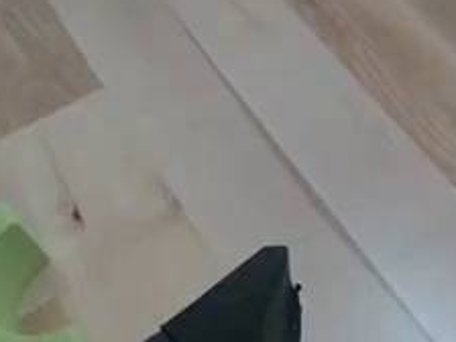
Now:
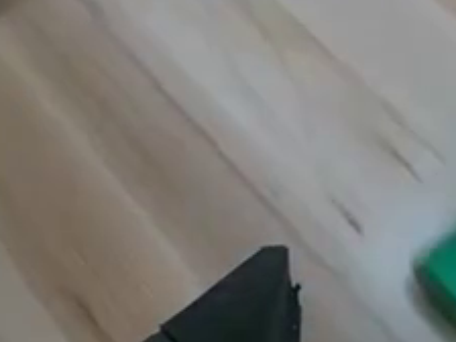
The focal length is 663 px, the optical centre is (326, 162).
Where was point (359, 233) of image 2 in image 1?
out of view
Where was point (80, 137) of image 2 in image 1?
out of view
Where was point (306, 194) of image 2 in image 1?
out of view
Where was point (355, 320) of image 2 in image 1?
out of view
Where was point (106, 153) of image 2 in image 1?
out of view
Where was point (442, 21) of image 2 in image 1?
out of view
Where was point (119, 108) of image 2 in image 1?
out of view
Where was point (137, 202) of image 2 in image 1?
out of view
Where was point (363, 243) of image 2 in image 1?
out of view
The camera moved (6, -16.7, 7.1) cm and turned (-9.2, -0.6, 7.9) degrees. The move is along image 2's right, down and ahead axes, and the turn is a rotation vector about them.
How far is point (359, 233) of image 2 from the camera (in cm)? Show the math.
Same point in image 1: out of view, so can't triangulate
Estimated depth: about 21.5 cm
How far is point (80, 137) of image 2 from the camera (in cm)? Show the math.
Same point in image 1: out of view, so can't triangulate
Estimated depth: about 23.6 cm
